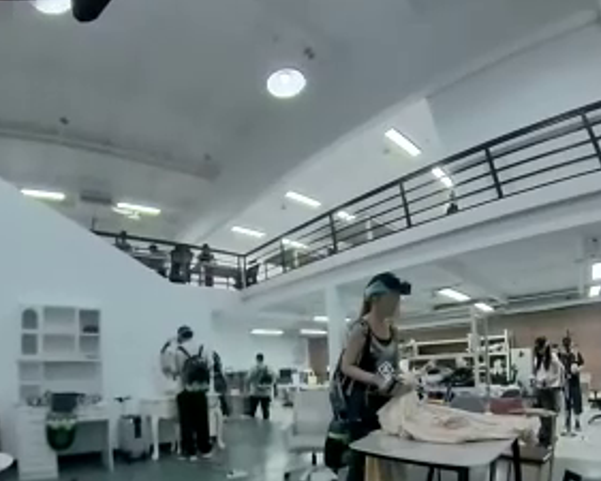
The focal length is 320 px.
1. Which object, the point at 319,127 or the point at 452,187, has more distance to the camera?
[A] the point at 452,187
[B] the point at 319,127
B
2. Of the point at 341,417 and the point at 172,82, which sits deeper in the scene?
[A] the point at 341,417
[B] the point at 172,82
B
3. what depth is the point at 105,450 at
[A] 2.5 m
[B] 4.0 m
A
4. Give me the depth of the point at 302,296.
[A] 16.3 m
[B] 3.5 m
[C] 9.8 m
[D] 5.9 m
D
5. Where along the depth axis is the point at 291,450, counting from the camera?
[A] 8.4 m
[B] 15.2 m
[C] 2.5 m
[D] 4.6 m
C
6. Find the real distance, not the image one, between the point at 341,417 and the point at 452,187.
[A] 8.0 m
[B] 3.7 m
B
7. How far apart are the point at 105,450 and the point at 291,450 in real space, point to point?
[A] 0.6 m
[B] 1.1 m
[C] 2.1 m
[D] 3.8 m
C
